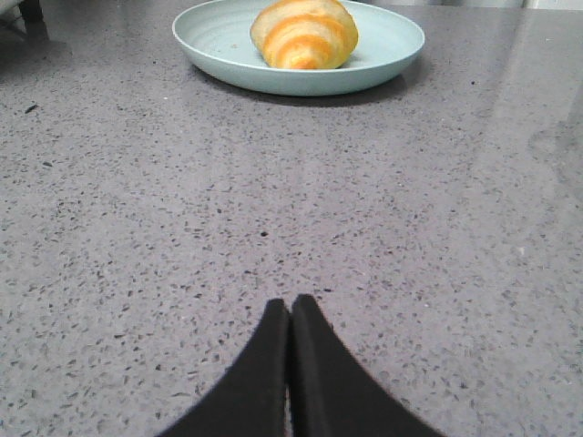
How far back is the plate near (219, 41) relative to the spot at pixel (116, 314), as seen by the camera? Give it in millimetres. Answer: It's 235 mm deeper.
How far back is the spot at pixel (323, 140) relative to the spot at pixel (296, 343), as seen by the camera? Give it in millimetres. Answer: It's 183 mm deeper.
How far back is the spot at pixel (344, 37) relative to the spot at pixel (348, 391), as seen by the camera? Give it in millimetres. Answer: It's 269 mm deeper.
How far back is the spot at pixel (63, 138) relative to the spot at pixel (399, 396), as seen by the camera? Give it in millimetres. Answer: It's 119 mm deeper.
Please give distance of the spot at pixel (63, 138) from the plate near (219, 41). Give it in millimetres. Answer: It's about 188 mm.
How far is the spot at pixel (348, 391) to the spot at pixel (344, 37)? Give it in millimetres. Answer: That's roughly 314 mm.
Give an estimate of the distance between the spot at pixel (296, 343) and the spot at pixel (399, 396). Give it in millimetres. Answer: 71 mm
